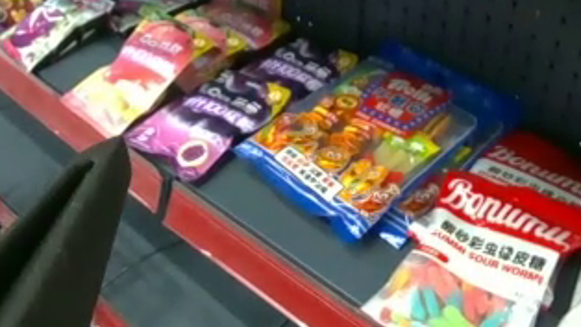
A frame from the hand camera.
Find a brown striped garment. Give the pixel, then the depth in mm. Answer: I can't find the brown striped garment in this picture.
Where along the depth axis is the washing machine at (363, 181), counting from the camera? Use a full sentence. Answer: There isn't a washing machine in this view.
